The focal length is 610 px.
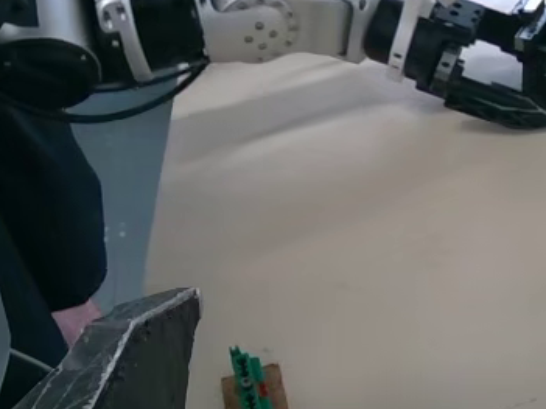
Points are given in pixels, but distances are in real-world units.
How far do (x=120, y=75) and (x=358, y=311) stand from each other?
0.233 metres

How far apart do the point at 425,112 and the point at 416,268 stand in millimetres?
152

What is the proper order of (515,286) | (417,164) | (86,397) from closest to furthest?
1. (86,397)
2. (515,286)
3. (417,164)

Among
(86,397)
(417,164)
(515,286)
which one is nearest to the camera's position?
(86,397)

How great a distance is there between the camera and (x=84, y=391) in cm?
6.8

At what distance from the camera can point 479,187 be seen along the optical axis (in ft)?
1.149

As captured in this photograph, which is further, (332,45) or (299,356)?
(332,45)

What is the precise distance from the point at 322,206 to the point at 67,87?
178 millimetres

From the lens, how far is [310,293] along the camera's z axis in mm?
317

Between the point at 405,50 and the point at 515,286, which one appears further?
the point at 405,50

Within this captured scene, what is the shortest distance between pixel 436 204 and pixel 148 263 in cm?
17.1

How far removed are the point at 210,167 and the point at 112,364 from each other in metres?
0.362

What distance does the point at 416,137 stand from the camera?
40.3cm

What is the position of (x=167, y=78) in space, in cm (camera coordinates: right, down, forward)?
(-7.0, -8.5, 43.6)

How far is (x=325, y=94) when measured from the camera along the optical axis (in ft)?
1.553

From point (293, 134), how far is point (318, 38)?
0.223 ft

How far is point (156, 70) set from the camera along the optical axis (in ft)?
1.404

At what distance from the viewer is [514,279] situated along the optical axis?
0.288 metres

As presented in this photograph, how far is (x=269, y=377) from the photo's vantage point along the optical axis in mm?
279

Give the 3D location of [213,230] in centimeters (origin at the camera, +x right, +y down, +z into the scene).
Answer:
(-3.4, 1.6, 37.8)

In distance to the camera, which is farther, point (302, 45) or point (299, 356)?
point (302, 45)

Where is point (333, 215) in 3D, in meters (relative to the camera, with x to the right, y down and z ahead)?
(0.037, 0.006, 0.363)

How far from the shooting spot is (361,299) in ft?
0.997
